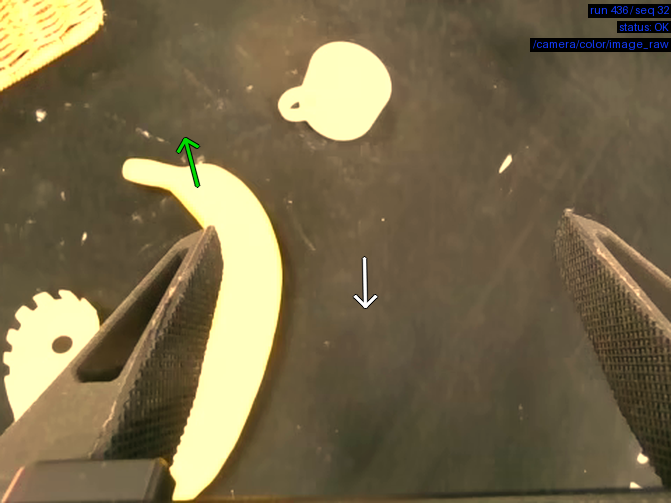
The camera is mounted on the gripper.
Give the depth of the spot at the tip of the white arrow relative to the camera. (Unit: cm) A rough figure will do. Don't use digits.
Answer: twenty-eight centimetres
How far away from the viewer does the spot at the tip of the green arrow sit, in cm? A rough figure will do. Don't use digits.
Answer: twenty-nine centimetres
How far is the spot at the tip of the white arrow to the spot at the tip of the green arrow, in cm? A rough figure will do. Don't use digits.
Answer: fifteen centimetres
